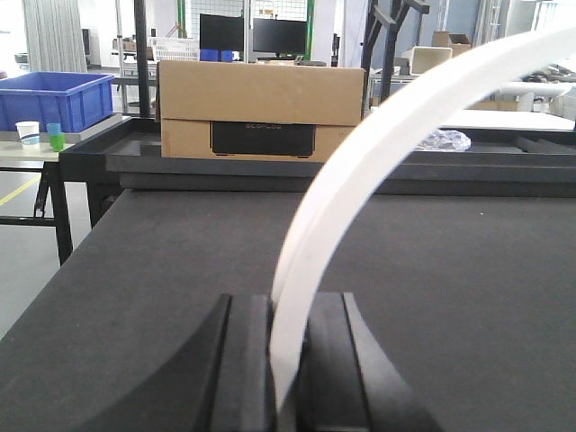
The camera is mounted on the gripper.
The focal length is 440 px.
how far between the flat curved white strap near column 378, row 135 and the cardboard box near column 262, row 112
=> Approximately 92.7 cm.
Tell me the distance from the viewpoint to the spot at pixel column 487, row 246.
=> 80.2 cm or so.
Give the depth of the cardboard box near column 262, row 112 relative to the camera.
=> 99.2 cm or so.
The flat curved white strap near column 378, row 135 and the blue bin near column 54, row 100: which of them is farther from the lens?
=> My answer is the blue bin.
